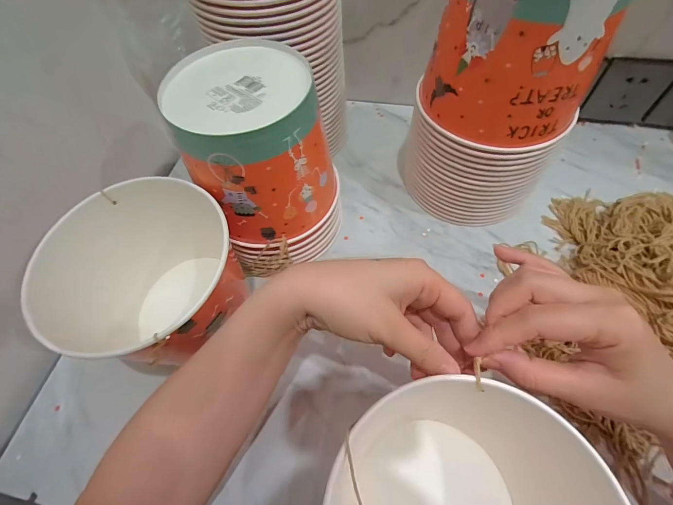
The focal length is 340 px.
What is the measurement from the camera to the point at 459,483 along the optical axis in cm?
29.0

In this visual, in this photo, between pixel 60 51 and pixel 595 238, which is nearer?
pixel 60 51

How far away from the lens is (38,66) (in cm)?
32.4

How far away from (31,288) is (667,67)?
28.75 inches

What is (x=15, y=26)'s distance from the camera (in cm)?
30.3

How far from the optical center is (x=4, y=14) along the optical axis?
0.296 m

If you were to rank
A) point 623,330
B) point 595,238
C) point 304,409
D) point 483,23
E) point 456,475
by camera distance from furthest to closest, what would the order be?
point 595,238 > point 304,409 > point 456,475 > point 483,23 > point 623,330

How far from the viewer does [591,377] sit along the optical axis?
20.2cm

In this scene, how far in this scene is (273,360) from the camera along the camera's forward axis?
0.244 metres

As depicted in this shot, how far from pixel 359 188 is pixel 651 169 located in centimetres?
39.4

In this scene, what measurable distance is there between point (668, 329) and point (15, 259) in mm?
607

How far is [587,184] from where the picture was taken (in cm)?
45.2

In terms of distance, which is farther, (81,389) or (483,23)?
(81,389)

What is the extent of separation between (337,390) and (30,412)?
322mm

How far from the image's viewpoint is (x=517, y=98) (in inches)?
11.24

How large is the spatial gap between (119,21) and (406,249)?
0.434 m

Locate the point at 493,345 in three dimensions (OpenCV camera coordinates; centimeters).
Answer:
(10.1, 6.0, 21.7)

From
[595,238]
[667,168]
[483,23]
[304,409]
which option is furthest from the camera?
[667,168]

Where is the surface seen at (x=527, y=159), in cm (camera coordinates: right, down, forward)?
(19.2, -9.3, 34.0)

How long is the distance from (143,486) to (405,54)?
1.809 ft

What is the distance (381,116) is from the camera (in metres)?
0.540

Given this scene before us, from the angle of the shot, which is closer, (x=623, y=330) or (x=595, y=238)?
(x=623, y=330)

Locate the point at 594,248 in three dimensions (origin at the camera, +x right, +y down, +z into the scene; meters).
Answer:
(0.288, -0.004, 0.376)
